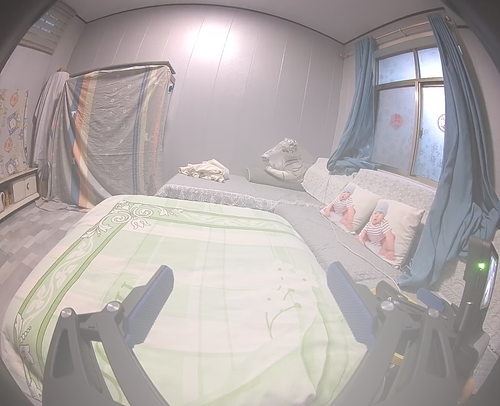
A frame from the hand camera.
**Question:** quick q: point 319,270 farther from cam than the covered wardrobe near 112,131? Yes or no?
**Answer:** No

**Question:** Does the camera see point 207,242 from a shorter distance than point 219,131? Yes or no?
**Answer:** Yes

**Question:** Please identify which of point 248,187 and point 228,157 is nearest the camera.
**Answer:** Point 248,187

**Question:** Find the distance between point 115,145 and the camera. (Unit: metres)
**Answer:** Approximately 1.58 m

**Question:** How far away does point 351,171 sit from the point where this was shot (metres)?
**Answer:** Approximately 1.71 m

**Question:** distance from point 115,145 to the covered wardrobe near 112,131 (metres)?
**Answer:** Approximately 0.16 m

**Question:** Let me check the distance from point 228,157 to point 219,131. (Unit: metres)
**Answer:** Approximately 0.37 m

